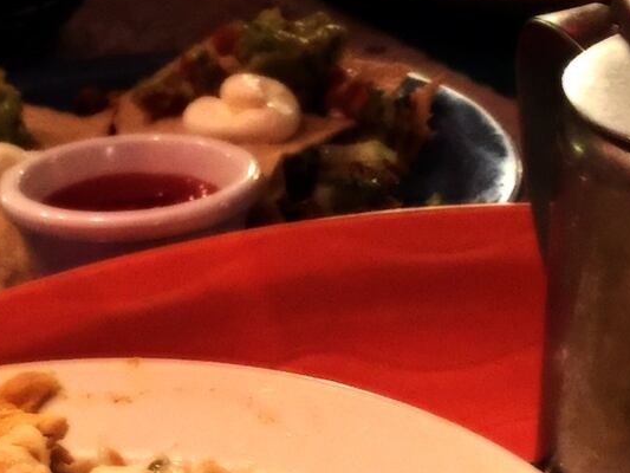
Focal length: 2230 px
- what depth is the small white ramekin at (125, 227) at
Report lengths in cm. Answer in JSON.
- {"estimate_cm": 68.3}
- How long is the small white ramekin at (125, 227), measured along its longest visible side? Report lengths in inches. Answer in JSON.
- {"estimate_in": 3.2}
